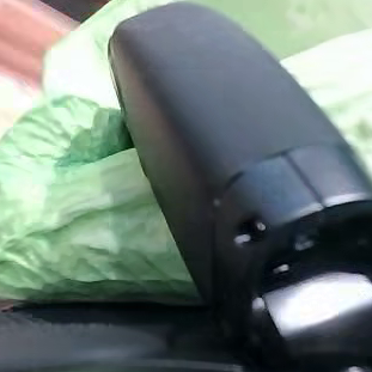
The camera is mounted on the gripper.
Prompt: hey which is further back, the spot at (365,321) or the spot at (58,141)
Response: spot at (58,141)

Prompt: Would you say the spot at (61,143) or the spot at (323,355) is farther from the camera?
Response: spot at (61,143)

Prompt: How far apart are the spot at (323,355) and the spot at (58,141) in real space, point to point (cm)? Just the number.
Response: 9.0

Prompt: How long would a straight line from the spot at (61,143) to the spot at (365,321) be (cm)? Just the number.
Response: 9.1

